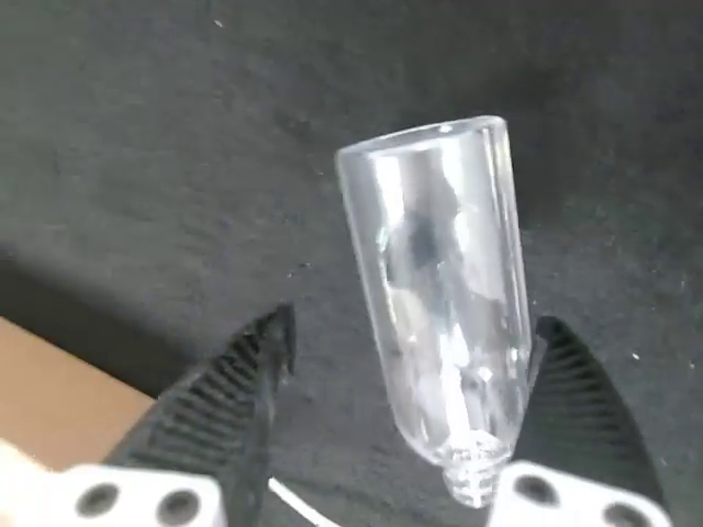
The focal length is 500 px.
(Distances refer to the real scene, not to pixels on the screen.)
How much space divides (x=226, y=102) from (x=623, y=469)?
14.3cm

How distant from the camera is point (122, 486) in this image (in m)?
0.076

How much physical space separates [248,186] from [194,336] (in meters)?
0.069

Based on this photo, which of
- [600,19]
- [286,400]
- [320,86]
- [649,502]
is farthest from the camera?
[286,400]

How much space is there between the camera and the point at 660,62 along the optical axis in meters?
0.123

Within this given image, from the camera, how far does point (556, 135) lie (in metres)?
0.135

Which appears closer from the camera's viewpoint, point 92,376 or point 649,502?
point 649,502

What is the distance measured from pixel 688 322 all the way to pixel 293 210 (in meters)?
0.123

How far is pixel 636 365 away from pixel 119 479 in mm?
143

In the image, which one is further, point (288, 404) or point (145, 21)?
point (288, 404)

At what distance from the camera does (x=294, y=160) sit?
0.160 meters

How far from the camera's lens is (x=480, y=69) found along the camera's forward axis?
0.442 ft

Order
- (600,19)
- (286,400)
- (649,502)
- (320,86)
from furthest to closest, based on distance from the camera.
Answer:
(286,400)
(320,86)
(600,19)
(649,502)

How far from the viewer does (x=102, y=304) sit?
0.681 feet

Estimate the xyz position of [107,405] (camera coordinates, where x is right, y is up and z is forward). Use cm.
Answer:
(-9.3, -5.7, 19.4)

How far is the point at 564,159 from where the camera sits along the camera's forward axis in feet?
0.449

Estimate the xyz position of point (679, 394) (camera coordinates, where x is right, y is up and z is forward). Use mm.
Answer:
(101, -41, 150)

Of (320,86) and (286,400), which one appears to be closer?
(320,86)

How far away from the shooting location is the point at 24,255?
0.696 feet

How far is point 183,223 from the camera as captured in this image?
0.182m

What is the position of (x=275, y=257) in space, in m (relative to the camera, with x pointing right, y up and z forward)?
(-0.025, 0.000, 0.174)

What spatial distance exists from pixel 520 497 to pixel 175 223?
5.85 inches

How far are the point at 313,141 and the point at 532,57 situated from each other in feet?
0.216
